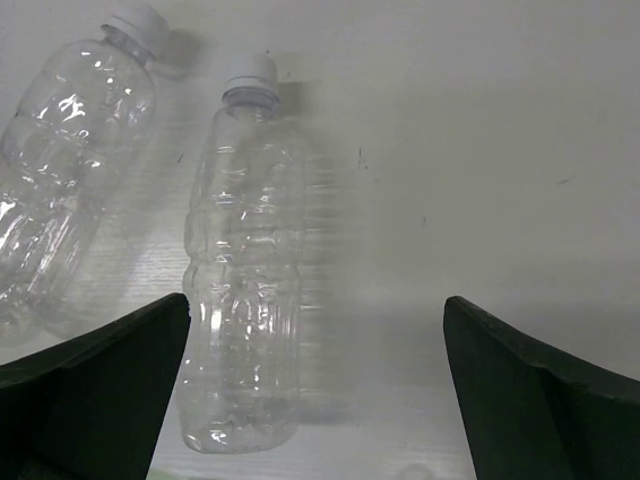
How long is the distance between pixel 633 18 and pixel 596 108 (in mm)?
61

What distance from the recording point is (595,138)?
260 mm

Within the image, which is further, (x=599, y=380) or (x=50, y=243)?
(x=50, y=243)

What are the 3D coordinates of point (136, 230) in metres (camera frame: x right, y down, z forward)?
(-0.119, -0.006, 0.289)

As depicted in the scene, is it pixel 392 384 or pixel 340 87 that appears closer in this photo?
pixel 392 384

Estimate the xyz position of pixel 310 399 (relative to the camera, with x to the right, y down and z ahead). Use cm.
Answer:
(-0.6, 9.6, 26.5)

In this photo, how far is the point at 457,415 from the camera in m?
0.254

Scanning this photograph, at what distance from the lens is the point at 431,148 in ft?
0.890

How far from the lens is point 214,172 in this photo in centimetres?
23.6

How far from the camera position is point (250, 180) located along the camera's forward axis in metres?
0.243

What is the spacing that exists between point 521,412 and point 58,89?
0.875ft

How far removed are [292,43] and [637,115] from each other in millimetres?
216

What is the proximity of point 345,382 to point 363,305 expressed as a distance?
1.86 inches

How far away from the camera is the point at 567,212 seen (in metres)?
0.258

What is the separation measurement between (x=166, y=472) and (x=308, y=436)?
0.300ft

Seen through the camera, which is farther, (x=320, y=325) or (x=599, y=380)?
(x=320, y=325)

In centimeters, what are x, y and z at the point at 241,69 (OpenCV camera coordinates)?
(-4.2, -9.2, 24.1)

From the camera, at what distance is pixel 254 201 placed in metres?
0.246

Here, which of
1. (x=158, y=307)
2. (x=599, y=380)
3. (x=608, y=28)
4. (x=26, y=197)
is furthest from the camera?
(x=608, y=28)

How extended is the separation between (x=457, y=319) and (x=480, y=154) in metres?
0.167

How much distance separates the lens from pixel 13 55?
12.30 inches

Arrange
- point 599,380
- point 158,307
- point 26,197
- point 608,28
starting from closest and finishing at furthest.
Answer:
point 599,380
point 158,307
point 26,197
point 608,28

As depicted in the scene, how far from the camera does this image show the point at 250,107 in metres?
0.244
